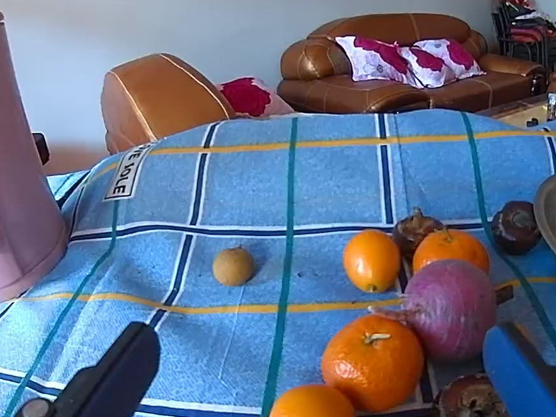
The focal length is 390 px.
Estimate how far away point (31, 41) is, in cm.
159.5
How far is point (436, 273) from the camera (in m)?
0.184
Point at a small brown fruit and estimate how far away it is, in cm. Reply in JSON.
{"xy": [233, 266], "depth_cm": 25.3}
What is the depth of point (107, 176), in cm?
34.7
